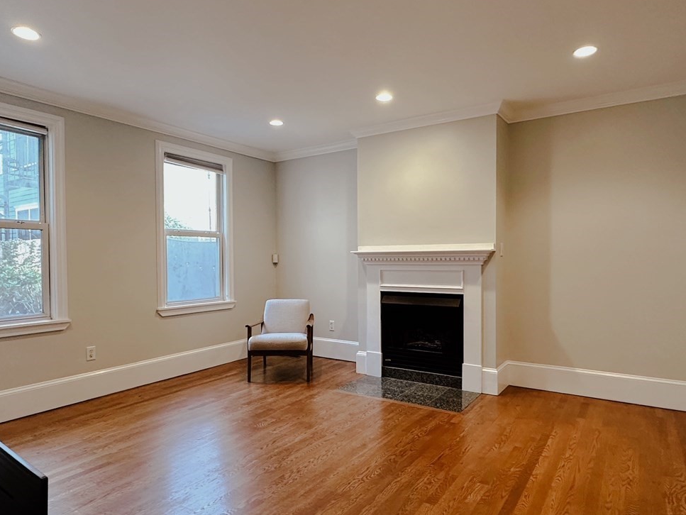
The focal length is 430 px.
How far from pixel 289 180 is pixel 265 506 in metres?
4.27

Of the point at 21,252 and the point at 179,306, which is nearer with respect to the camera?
the point at 21,252

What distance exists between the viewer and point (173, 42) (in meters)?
2.77

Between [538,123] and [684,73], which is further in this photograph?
[538,123]

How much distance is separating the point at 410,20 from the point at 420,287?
2494mm

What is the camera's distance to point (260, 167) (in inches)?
225

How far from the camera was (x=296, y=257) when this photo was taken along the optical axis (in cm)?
572

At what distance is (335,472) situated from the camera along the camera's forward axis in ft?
8.28

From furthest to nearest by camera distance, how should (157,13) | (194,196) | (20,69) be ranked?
1. (194,196)
2. (20,69)
3. (157,13)

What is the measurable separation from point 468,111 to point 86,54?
3066 mm

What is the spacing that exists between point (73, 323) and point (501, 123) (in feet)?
13.9

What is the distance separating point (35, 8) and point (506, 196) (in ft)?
12.4

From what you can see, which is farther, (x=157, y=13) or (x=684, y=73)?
(x=684, y=73)

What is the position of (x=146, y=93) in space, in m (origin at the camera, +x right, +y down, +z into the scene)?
(-1.64, -1.38, 3.65)

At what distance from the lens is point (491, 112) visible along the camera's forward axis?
3.87m

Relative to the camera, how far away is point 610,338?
3.72 metres

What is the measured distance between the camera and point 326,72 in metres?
3.21

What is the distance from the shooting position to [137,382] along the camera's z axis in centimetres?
425

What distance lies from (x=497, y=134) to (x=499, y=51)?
1.14 m

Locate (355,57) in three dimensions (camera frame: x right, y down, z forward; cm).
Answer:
(8, -137, 298)

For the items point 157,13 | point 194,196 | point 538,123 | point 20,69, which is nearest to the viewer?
point 157,13

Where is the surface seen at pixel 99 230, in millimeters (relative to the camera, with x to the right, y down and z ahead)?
(-2236, -244, 4006)

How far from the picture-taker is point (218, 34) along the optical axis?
267 centimetres
